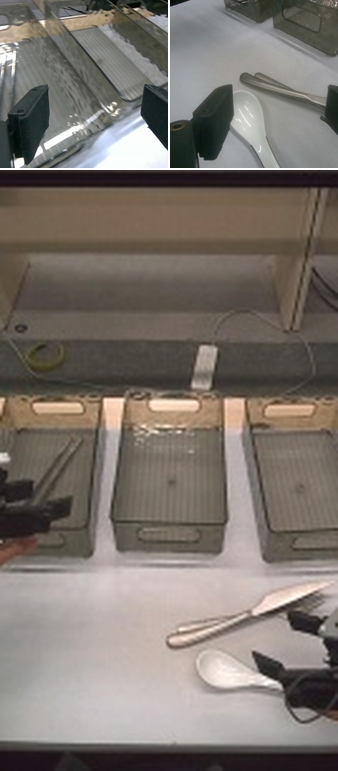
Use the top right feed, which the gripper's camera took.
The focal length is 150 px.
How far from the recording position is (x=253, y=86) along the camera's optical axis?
22.8 centimetres

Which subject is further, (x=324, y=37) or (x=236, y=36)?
(x=236, y=36)

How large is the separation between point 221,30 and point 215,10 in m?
0.113

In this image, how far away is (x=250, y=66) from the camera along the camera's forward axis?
25.9cm

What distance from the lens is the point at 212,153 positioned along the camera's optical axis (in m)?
0.071

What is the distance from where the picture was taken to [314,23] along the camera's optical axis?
23.3 cm

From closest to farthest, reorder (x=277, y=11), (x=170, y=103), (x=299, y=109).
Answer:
(x=299, y=109), (x=170, y=103), (x=277, y=11)

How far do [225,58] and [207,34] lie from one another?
0.102 metres

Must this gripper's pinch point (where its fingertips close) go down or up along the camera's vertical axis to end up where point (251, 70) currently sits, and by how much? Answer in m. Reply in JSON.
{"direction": "up", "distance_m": 0.029}

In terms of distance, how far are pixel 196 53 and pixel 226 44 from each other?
60mm

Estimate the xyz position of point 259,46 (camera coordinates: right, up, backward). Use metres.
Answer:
(0.012, 0.071, -0.291)

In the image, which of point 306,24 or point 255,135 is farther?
point 306,24

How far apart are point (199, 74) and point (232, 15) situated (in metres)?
0.203

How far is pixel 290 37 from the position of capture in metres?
0.297

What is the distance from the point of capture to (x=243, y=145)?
0.174 meters

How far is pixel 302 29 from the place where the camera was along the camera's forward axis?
0.262 meters

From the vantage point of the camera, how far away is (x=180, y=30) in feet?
1.211

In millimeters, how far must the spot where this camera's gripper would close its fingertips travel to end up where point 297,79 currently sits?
125

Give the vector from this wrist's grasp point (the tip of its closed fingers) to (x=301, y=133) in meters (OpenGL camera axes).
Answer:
(0.038, -0.051, -0.062)

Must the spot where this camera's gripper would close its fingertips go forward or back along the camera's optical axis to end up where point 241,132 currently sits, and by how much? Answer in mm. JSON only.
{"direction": "forward", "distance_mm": 71}

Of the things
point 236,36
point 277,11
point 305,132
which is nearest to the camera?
point 305,132

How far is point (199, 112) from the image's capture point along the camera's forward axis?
0.069m

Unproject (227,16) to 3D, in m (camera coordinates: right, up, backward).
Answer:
(-0.065, 0.170, -0.388)

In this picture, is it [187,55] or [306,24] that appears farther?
[187,55]

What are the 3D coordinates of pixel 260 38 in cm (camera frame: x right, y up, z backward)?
(1.4, 9.1, -30.6)

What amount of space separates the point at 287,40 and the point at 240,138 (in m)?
0.203

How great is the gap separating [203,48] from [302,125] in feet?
0.781
